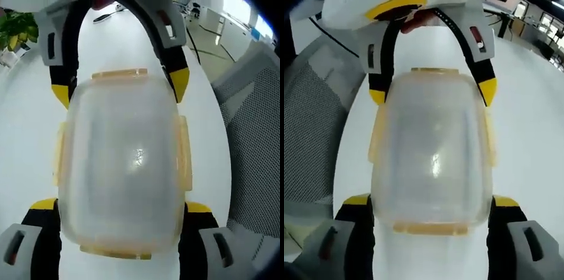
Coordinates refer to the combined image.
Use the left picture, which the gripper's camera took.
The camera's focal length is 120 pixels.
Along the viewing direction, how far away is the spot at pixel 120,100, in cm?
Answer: About 13.1 centimeters
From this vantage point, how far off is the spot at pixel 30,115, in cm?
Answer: About 19.3 centimeters
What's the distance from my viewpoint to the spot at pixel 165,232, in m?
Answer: About 0.088 meters
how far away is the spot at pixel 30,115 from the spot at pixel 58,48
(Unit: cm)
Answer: About 23.2 centimeters
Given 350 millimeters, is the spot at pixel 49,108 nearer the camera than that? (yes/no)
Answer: Yes
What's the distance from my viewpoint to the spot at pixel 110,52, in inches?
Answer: About 9.3 inches
